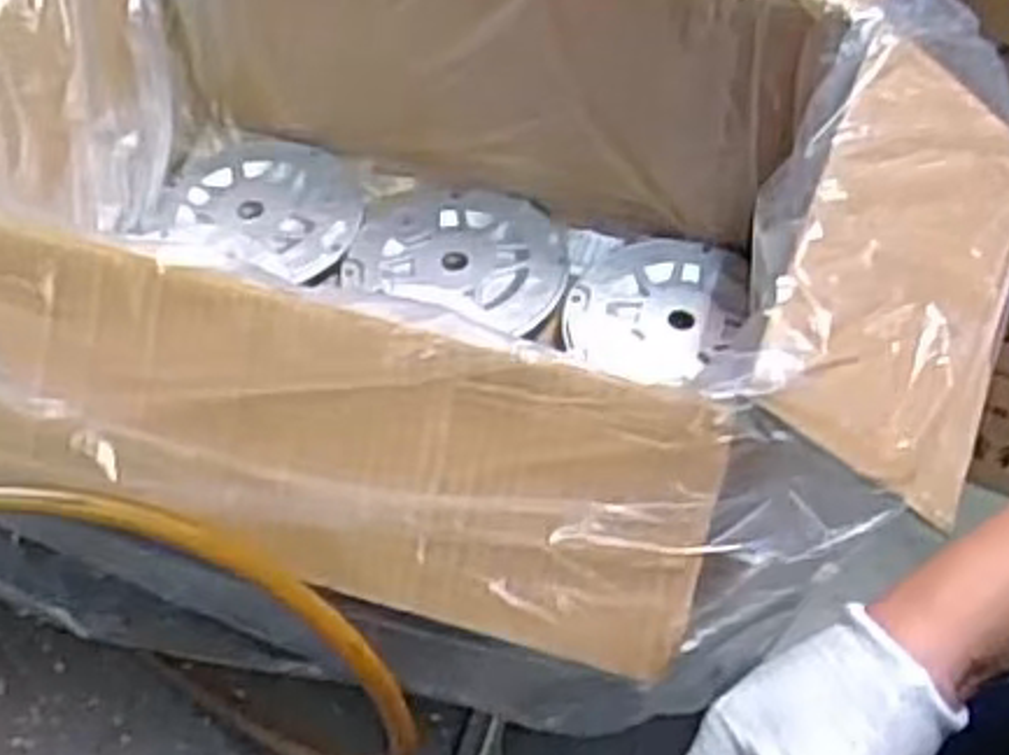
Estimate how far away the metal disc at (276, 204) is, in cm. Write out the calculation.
Endpoints: (181, 171), (355, 237)
Physical span ~ 12.0 cm
Span in pixels = sqrt((355 - 181)**2 + (237 - 171)**2) = 186 px
Focal length ~ 1370 px
Distance = focal length * physical span / span in pixels = 1370 * 12.0 / 186 = 88.4 cm
